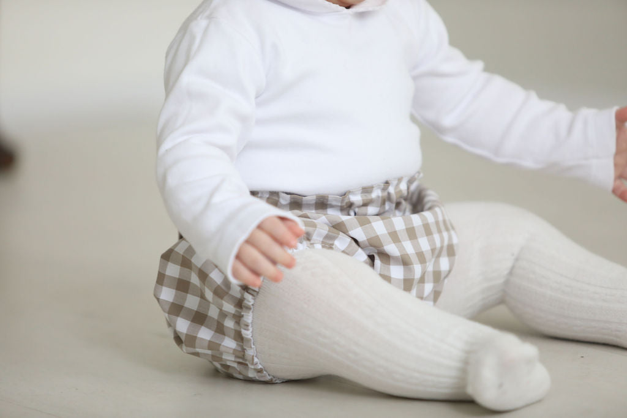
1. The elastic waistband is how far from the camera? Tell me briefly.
Somewhere near 117.4 centimetres.
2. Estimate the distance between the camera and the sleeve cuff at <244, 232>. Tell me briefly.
About 97.6 centimetres.
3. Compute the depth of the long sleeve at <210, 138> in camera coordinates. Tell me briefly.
Estimated at 107.0 centimetres.
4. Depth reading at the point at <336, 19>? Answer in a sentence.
That's 120.1 centimetres.
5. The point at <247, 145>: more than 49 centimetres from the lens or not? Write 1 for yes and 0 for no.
1
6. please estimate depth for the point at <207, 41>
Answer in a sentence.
It's 111.5 centimetres away.
